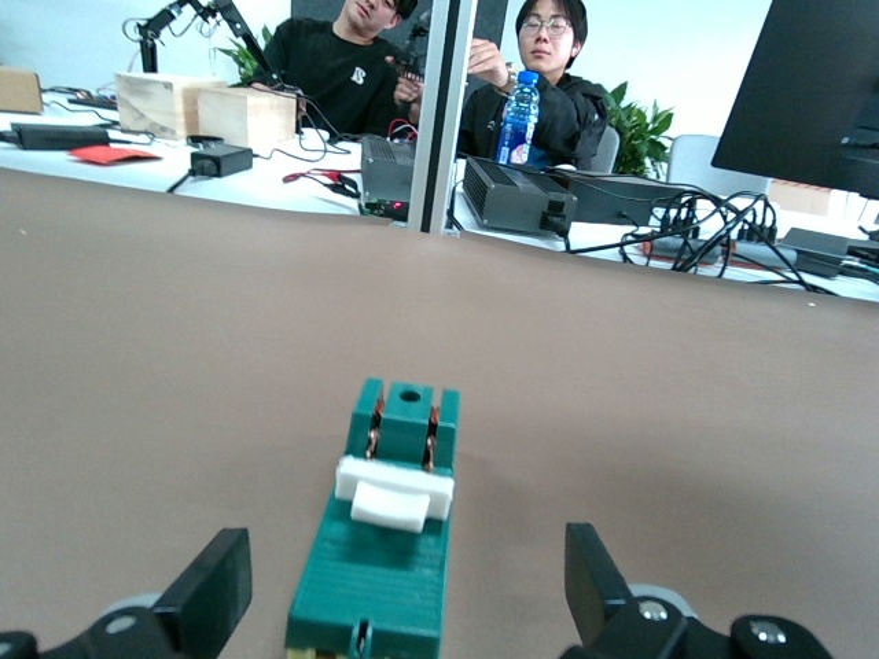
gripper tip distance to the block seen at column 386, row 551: 0.8 cm
